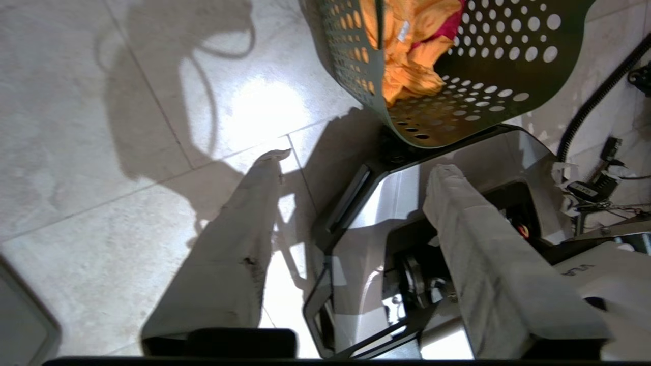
Query: What's the z-distance of the spot at pixel 17,131 from the camera?
Result: about 562 mm
Query: What's the z-distance of the spot at pixel 40,216 from the camera?
Result: about 608 mm
Query: What's the z-distance of the spot at pixel 170,67 from the camera?
Result: about 599 mm
Query: What's the z-distance of the spot at pixel 437,293 from the camera?
Result: about 628 mm
Query: What's the z-distance of the spot at pixel 335,107 from the camera?
Result: about 704 mm
Query: What's the z-distance of the spot at pixel 358,165 from the camera?
Result: about 756 mm
Query: depth from camera for the spot at pixel 92,230
Result: about 640 mm
